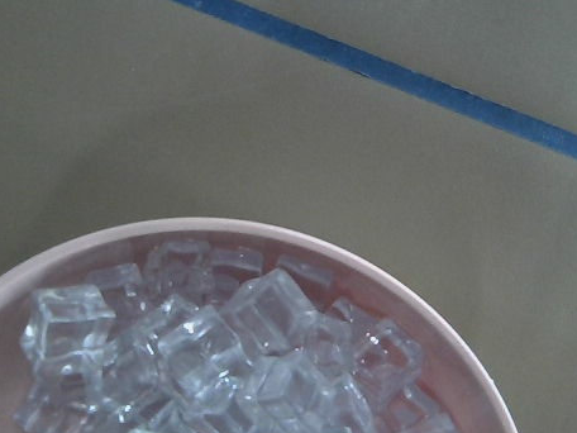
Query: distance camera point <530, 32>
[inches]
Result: Approximately 10.0 in.
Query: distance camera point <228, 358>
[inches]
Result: Approximately 8.1 in.
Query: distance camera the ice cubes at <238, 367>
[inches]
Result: Approximately 8.1 in.
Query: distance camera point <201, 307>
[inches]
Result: Approximately 8.3 in.
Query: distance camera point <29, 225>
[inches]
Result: Approximately 10.5 in.
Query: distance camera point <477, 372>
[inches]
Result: Approximately 6.7 in.
